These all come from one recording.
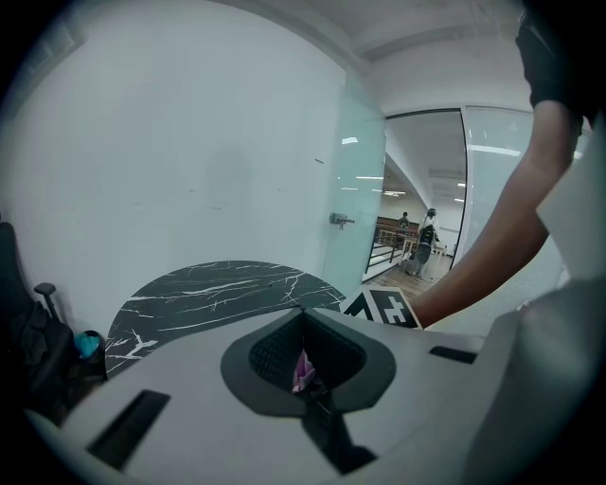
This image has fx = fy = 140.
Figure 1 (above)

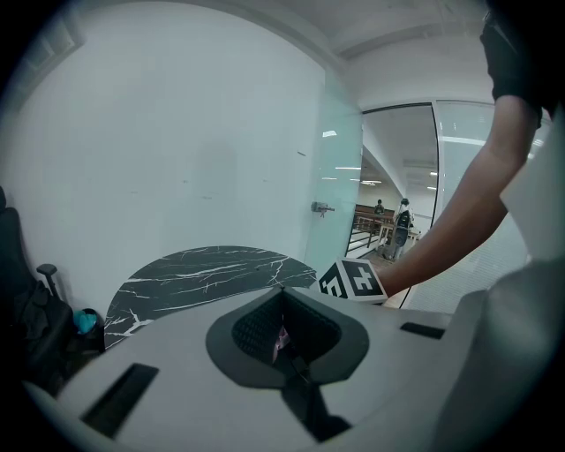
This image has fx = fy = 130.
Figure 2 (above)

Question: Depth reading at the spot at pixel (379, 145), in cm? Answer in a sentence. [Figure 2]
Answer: Along the camera's viewing axis, the spot at pixel (379, 145) is 201.5 centimetres out.

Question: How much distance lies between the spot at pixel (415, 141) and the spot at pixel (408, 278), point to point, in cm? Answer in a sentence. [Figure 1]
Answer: The straight-line distance between the spot at pixel (415, 141) and the spot at pixel (408, 278) is 258.0 centimetres.

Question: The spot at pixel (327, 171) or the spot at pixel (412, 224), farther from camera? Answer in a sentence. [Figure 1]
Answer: Depth comparison of the spot at pixel (327, 171) and the spot at pixel (412, 224): the farther is the spot at pixel (412, 224).

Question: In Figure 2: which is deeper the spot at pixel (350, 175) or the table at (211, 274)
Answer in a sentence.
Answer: Of the spot at pixel (350, 175) and the table at (211, 274), the one farther from the camera is the spot at pixel (350, 175).

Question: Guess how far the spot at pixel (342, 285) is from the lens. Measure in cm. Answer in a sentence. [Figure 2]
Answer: The distance between the lens and the spot at pixel (342, 285) is 14.2 centimetres.

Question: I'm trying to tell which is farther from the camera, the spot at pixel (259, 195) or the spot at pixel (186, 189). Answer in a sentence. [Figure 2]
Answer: Between the spot at pixel (259, 195) and the spot at pixel (186, 189), the one lying at greater depth is the spot at pixel (259, 195).

